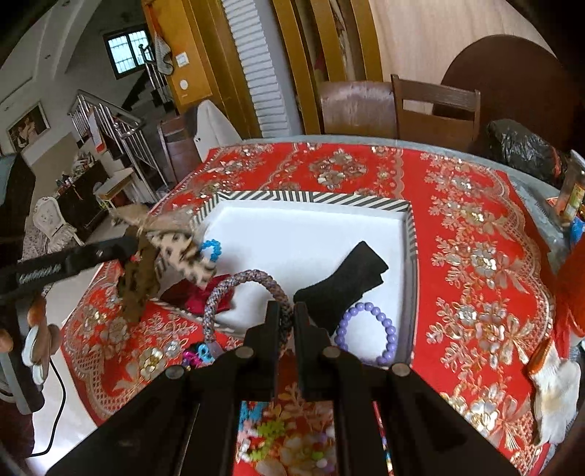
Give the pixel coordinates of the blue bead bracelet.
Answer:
[212,248]

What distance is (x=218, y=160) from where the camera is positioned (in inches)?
24.67

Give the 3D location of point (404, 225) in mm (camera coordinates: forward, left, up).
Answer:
(285, -174, 36)

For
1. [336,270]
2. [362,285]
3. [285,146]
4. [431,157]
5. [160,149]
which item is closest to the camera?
[362,285]

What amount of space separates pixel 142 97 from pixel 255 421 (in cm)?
466.9

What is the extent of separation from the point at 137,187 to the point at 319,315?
2.819 meters

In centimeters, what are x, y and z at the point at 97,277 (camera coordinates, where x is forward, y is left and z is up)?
(37.8, 42.2, -6.2)

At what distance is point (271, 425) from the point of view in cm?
15.5

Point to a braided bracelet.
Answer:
(238, 279)

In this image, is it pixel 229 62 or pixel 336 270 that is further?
pixel 229 62

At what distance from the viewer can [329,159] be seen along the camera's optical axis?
1.542 ft

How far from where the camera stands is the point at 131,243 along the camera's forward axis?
0.159 metres

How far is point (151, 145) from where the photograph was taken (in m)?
1.841

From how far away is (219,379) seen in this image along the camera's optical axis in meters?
0.063

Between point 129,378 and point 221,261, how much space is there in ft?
0.729

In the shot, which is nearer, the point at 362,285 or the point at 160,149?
the point at 362,285

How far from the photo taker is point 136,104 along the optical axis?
2.864m

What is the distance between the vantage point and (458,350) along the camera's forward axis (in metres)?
0.160

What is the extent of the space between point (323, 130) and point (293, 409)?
45.70 inches
